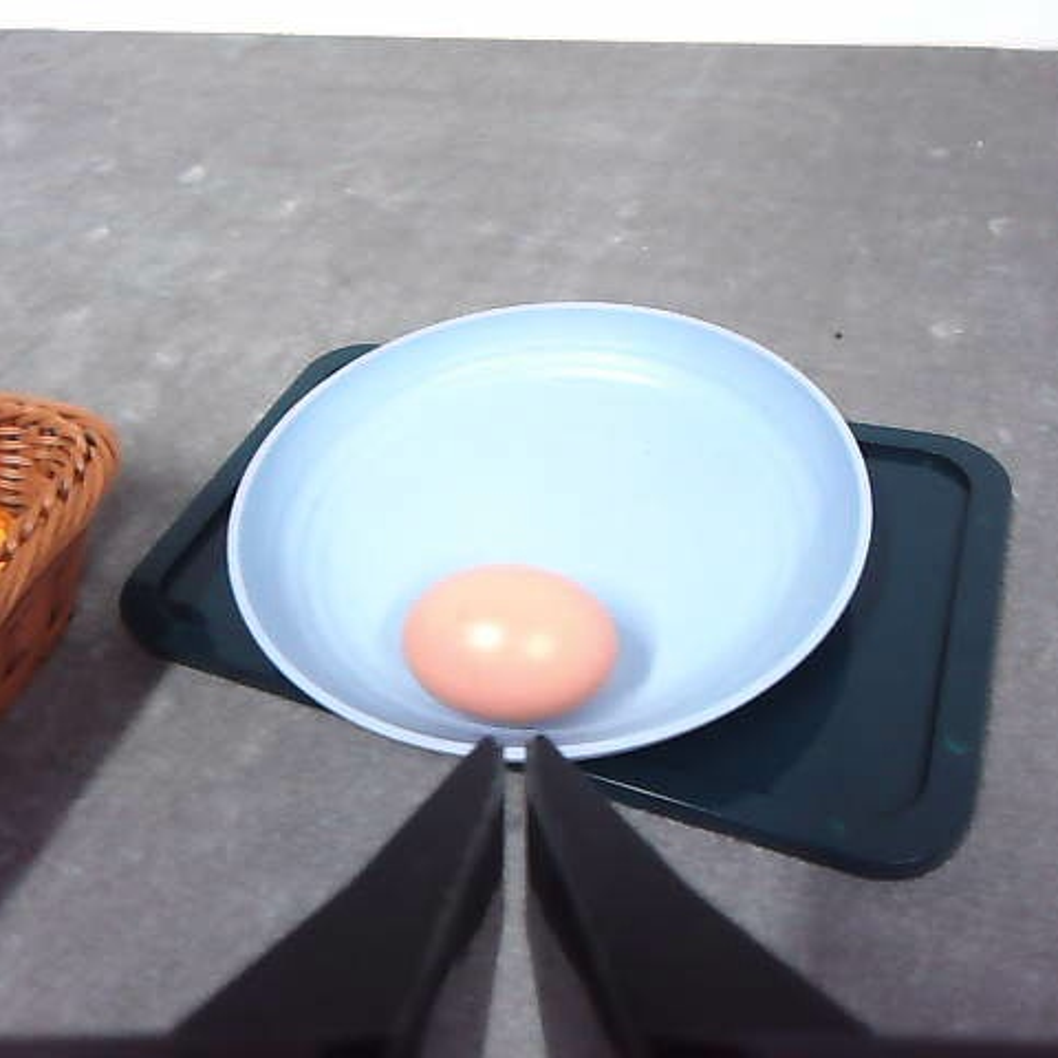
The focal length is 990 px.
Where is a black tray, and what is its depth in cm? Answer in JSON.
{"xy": [847, 770], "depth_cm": 26.5}
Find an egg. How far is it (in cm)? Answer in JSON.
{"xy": [508, 644], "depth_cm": 25.5}
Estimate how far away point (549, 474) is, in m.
0.351
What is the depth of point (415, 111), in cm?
59.4
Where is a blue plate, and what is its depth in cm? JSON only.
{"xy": [631, 450], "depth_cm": 35.2}
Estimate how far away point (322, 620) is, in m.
0.307
